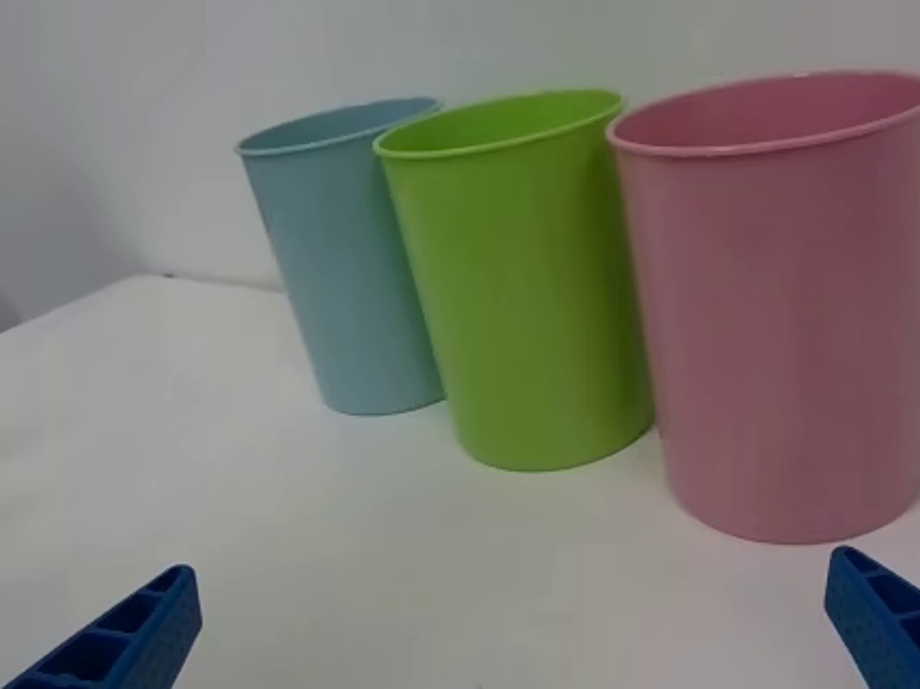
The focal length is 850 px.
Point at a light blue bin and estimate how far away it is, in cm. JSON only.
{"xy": [332, 229], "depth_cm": 61.0}
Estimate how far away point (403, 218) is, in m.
0.532
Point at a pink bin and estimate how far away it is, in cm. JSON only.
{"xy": [781, 272], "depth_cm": 38.8}
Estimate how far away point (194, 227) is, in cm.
102.3
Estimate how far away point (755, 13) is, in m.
0.539
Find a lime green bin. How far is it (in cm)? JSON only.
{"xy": [516, 242], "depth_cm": 49.2}
